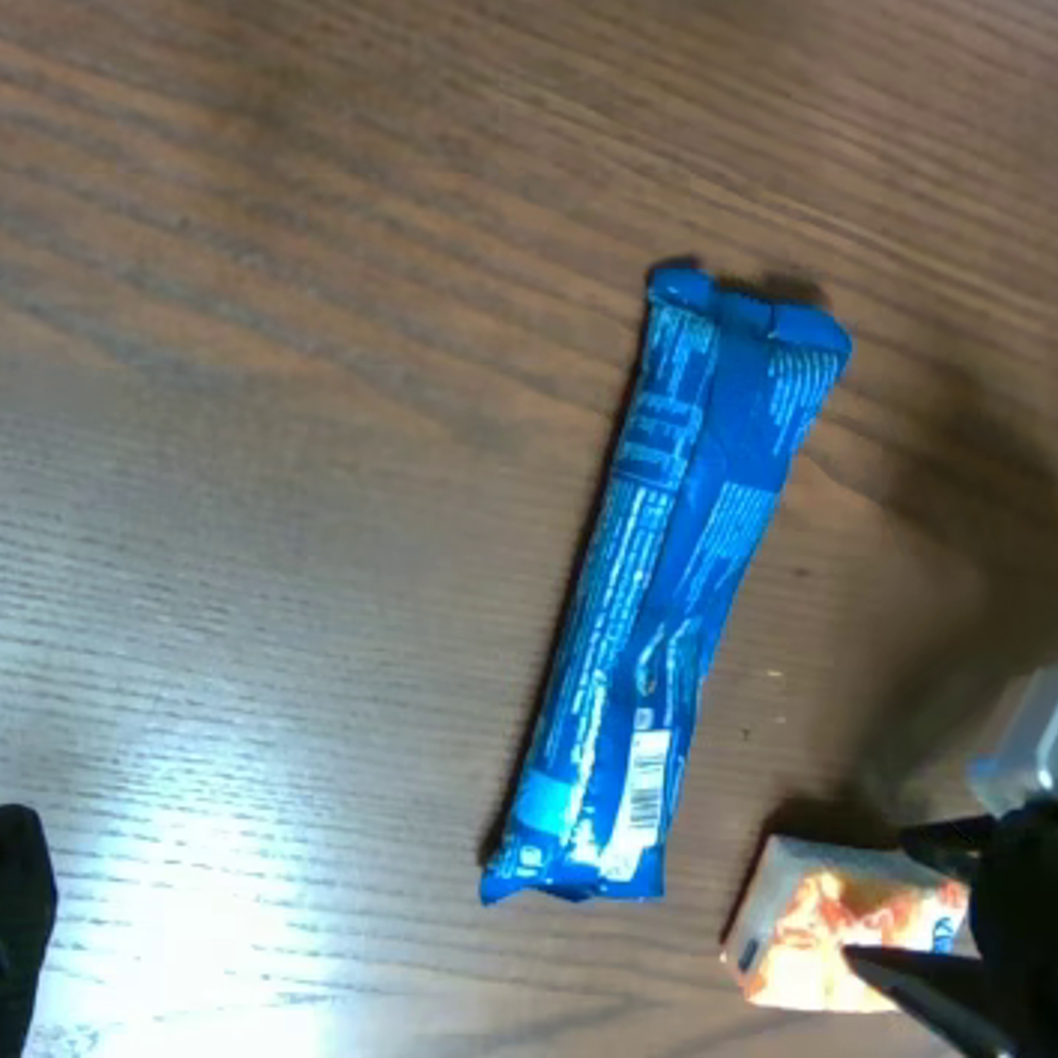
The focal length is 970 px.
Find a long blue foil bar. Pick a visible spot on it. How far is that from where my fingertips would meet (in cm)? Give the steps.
Where the fingertips would meet: pixel (497, 866), depth ≈ 9.5 cm
Long blue foil bar: pixel (742, 366), depth ≈ 26.9 cm
Forward = object depth - fingertip depth = 26.9 - 9.5 = 17.4 cm
Right of the fingertips ≈ 6.6 cm
Down from the fingertips ≈ -7.7 cm
Total distance = sqrt(forward^2 + right^2 + down^2) = sqrt(17.4^2 + 6.6^2 + (-7.7)^2) = 20.1 cm
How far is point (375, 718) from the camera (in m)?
0.292
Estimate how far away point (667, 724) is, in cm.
28.9
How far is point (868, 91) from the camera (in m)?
0.290
